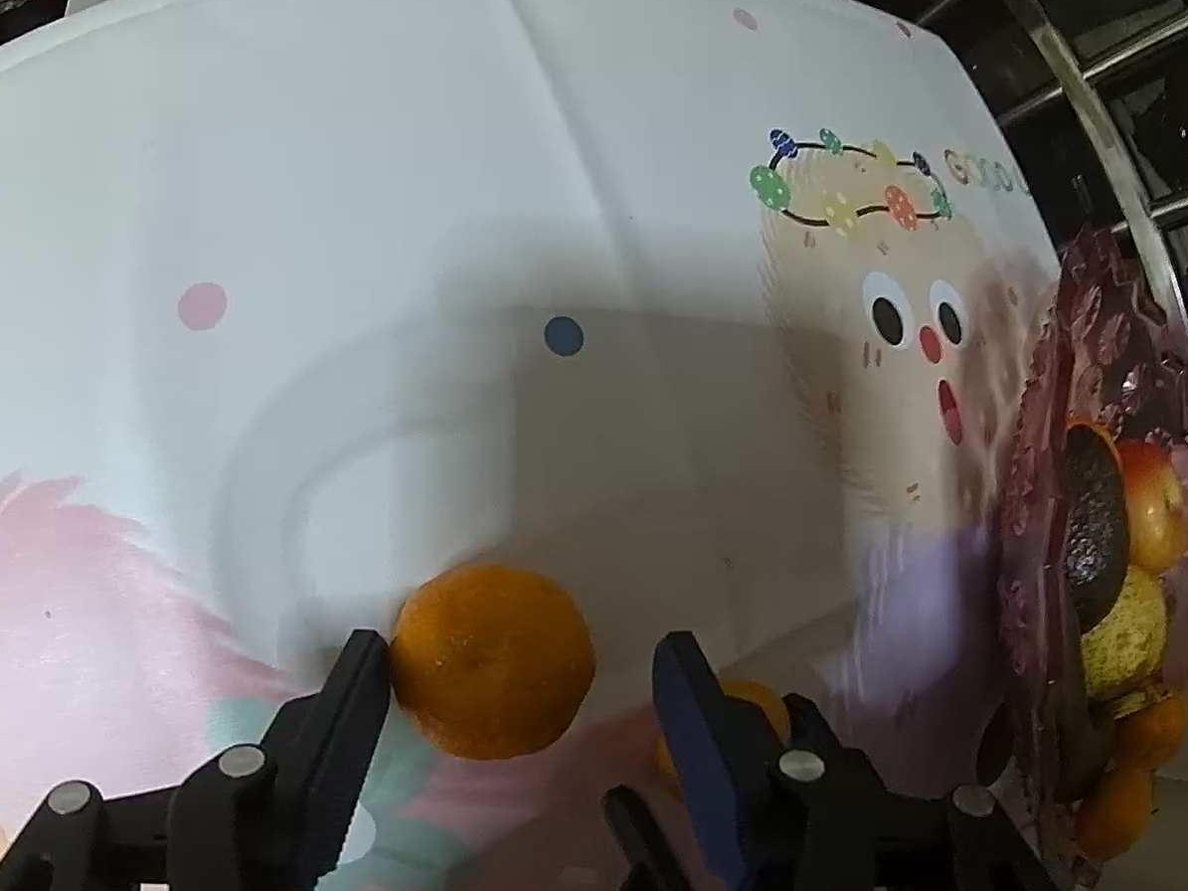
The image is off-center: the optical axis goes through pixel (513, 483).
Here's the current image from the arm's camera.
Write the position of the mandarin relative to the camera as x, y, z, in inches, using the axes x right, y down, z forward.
-0.1, 1.2, 4.2
